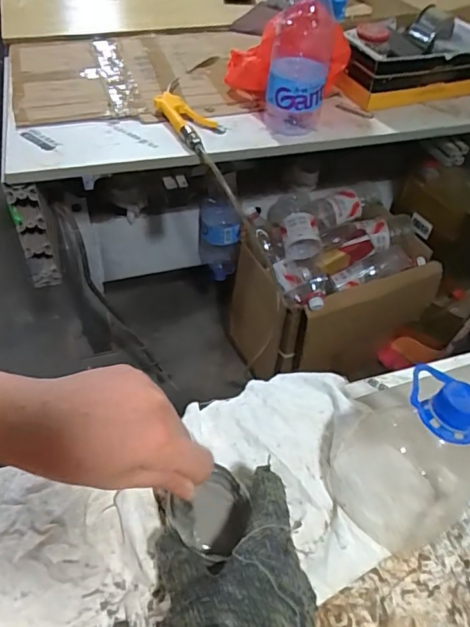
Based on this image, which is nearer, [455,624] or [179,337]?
[455,624]

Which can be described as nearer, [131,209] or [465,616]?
[465,616]

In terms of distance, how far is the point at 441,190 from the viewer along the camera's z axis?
1377 mm

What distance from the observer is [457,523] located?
1.359 ft

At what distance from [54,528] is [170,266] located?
1.128m

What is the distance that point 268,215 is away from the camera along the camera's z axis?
137.0 cm

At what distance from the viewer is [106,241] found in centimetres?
134.3

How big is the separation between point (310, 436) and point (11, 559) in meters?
0.259

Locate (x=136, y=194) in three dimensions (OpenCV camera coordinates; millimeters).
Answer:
(-258, -312, 1283)

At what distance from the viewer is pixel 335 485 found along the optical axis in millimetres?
427

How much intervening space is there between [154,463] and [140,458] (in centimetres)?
1.0

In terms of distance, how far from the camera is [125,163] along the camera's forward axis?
2.759 feet

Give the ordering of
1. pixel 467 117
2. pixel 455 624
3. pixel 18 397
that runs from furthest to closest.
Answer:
pixel 467 117 → pixel 455 624 → pixel 18 397

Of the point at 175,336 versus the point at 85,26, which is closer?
the point at 85,26

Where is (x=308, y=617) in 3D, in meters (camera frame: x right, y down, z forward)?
(0.044, 0.184, 0.306)

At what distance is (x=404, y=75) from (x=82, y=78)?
0.661 meters

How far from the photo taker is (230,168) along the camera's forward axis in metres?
1.288

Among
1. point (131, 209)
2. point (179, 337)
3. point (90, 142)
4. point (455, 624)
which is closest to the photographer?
point (455, 624)

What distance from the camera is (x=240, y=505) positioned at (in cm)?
39.3

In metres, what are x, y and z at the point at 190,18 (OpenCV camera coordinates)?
(-0.117, -0.770, 1.276)

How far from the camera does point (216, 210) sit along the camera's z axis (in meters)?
1.322

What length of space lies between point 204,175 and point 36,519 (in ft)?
3.412

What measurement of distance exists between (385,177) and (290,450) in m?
1.205
